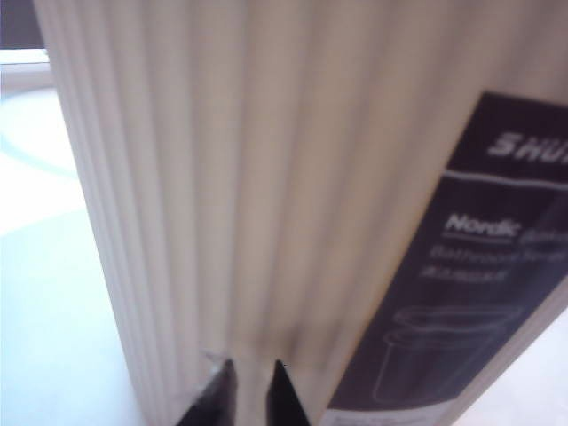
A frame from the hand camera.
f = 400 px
**I'd like to know the distance between the black label at (479, 267) and the surface at (338, 106). No need to be exact.**
As the crow flies, the black label at (479, 267) to the surface at (338, 106) is 45 millimeters.

**Which object lies further away from the lens, the surface at (39, 114) or the surface at (489, 153)?**
Seen from the camera, of the surface at (39, 114) and the surface at (489, 153) the further one is the surface at (39, 114).

**Estimate, in the real 3D scene, the distance from the surface at (354, 132) to the surface at (248, 199). No need to be exact.**
The straight-line distance between the surface at (354, 132) and the surface at (248, 199) is 25 millimeters.

**Estimate depth: the black label at (479, 267). No need to be exact.**
Looking through the camera, the black label at (479, 267) is about 82 millimeters away.

**What's the camera's distance to the surface at (248, 199)? No need to be exact.**
The picture puts the surface at (248, 199) at a depth of 79 millimeters.

**What distance is the surface at (354, 132) from the camera at? No need to be exact.**
The surface at (354, 132) is at a depth of 66 millimeters.

